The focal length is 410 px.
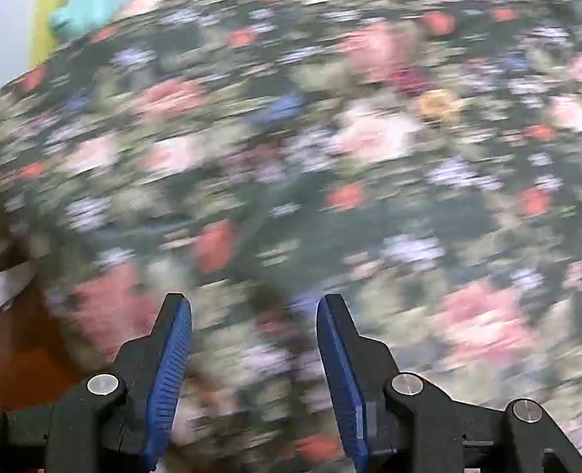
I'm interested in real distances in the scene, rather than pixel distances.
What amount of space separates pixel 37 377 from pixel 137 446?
796 millimetres

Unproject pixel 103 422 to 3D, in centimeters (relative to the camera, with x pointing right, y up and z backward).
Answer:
(-3.4, -3.6, -6.6)

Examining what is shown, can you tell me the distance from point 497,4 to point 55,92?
0.420 metres

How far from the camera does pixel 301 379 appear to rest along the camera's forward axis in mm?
204

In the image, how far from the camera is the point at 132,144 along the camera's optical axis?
250 millimetres

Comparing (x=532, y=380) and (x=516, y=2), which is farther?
(x=516, y=2)

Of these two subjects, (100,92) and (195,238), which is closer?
(195,238)

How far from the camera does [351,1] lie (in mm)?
329

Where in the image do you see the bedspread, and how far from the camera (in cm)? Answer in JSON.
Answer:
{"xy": [394, 166], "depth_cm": 25.0}

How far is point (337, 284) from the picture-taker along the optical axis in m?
0.218

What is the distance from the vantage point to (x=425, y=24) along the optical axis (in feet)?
0.955

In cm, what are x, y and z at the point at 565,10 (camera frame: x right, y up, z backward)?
(26.6, 20.1, -27.8)

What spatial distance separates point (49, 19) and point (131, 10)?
537mm

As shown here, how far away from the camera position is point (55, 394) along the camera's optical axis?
0.645 meters

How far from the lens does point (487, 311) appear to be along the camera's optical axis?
0.202 metres

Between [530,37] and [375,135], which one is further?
[530,37]

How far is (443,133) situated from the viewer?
259mm

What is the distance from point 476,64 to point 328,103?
0.449 feet
